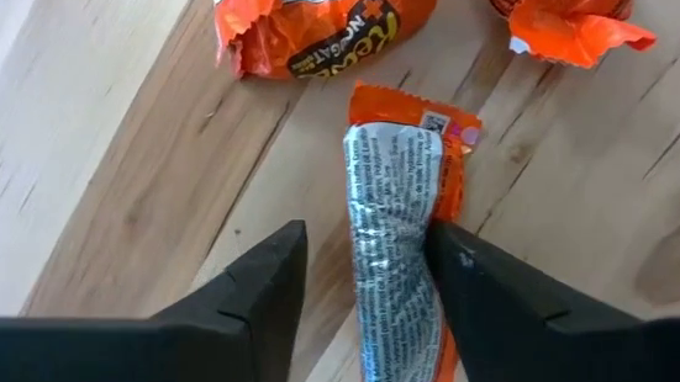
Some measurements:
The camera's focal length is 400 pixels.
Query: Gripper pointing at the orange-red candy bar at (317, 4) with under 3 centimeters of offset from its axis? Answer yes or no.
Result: no
